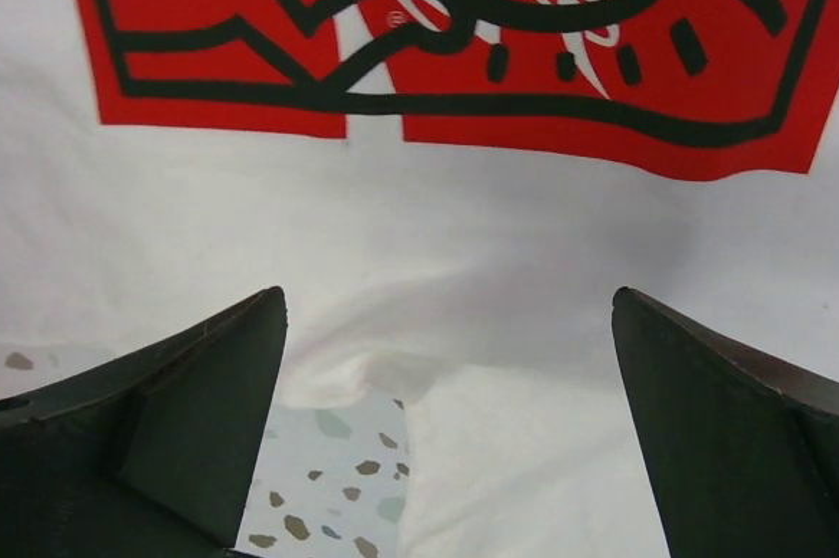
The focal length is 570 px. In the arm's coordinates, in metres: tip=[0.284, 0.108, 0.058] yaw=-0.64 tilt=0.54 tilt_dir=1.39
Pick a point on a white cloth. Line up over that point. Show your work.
White cloth: pixel (449, 276)
Spot straight below the gripper: (485, 234)
Offset right in the image ≈ -0.013 m
Offset up in the image ≈ -0.018 m
Image right, in the arm's axes = (cos(yaw), sin(yaw)) = (cos(-0.64), sin(-0.64)) = (0.802, -0.597)
Image up, in the arm's axes = (-sin(yaw), cos(yaw)) = (0.597, 0.802)
Move = offset right * image right + offset up * image up = -0.013 * (0.802, -0.597) + (-0.018) * (0.597, 0.802) = (-0.021, -0.007) m
Goal = tip + move = (0.284, 0.108) + (-0.021, -0.007) = (0.263, 0.101) m
Distance to move = sqrt((-0.021)^2 + (-0.007)^2) = 0.022 m
Lined up before the move (within 0.02 m)? 0.022 >= 0.02, so no
